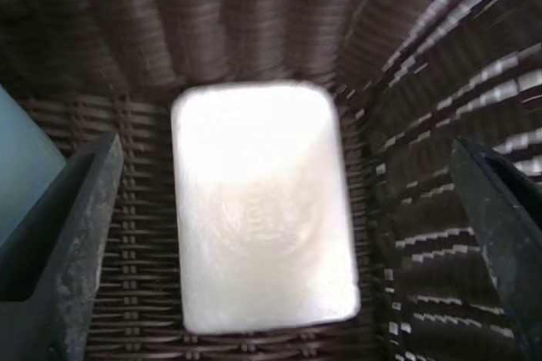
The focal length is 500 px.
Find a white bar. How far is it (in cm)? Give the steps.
Position in the image: (262, 208)
Opposite edges: (253, 83), (273, 328)
Span in pixels = sqrt((273 - 253)**2 + (328 - 83)**2) = 246 px
Real span ~ 8.7 cm
Depth = focal length * real span / span in pixels = 500 * 8.7 / 246 = 17.7 cm
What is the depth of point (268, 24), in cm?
17.8
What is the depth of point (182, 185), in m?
0.175
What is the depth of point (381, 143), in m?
0.203
